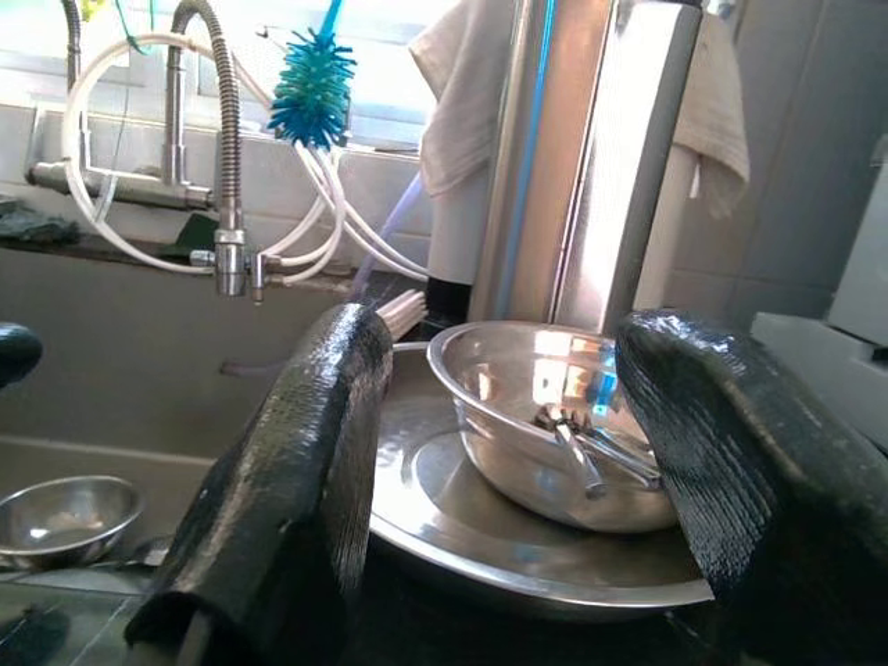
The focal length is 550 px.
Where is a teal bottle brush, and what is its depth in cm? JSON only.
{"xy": [310, 107], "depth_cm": 41.5}
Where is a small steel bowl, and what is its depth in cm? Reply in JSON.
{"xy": [63, 521], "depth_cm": 46.7}
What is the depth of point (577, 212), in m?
0.33
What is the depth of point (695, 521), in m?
0.07
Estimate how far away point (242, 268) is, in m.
0.43
